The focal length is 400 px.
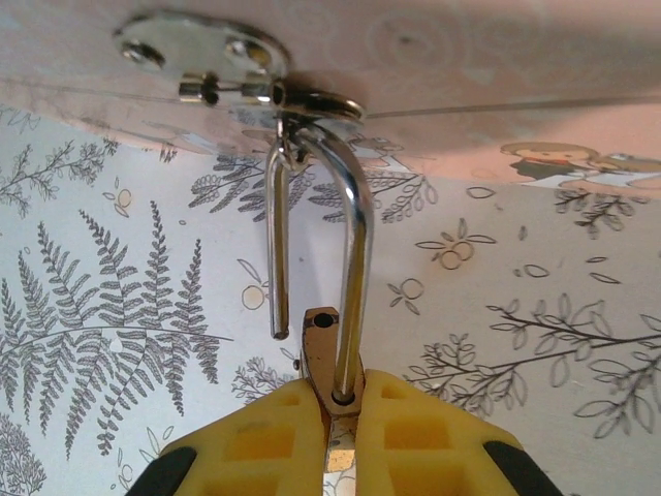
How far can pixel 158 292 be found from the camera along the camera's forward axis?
0.15 meters

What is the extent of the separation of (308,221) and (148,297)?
0.07 m

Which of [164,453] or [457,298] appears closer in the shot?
[164,453]

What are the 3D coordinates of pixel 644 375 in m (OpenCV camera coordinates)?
(0.068, 0.028, 0.086)

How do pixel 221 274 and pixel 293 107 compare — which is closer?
pixel 293 107

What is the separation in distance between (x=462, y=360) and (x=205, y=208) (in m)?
0.10

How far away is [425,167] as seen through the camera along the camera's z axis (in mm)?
102

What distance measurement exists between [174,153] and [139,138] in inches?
0.68

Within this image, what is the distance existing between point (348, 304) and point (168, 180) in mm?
103

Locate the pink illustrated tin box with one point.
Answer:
[496,62]

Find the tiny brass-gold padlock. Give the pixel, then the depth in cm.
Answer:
[320,351], 9.2 cm

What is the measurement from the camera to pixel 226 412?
0.435 feet

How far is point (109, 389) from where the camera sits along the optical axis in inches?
6.17

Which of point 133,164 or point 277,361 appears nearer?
point 277,361

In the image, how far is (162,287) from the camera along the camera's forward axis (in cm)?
14.8

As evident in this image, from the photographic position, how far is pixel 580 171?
0.266 ft

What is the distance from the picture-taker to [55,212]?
17.9cm

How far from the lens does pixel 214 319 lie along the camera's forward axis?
137 millimetres

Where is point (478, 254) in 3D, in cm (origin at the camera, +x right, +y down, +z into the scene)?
(3.7, 0.2, 10.3)
